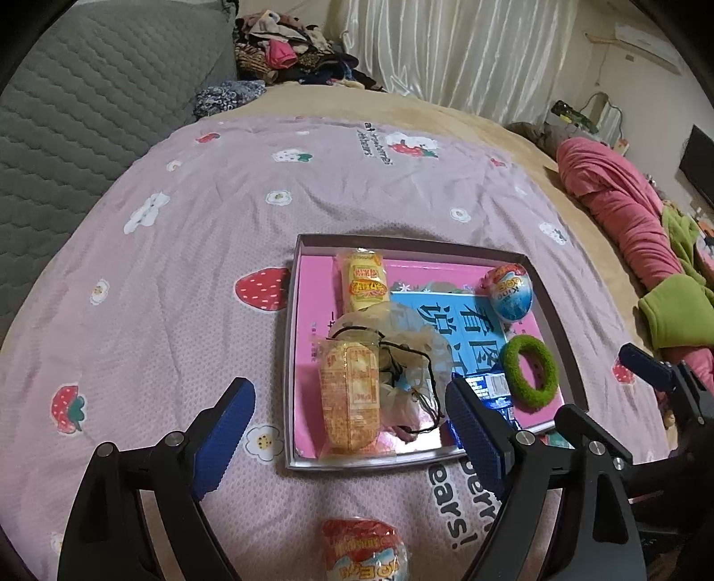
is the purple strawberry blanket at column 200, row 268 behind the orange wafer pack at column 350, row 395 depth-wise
Yes
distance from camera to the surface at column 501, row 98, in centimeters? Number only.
178.5
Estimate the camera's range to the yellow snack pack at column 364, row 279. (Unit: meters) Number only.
0.260
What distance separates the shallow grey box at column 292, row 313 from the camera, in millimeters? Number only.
244
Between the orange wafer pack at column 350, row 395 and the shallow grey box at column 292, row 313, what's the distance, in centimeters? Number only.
9.9
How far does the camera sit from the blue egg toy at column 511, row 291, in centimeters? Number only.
25.8
